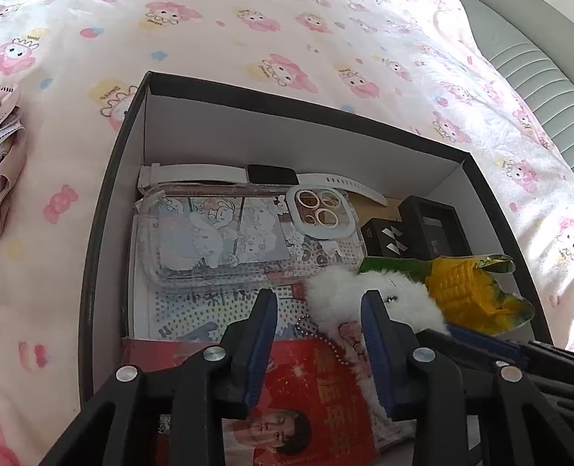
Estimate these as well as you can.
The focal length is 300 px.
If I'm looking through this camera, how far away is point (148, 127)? 181 millimetres
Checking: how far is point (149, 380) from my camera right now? 73 millimetres
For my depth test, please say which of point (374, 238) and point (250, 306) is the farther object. point (374, 238)
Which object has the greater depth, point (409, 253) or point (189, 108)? point (409, 253)
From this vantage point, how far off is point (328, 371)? 165 millimetres
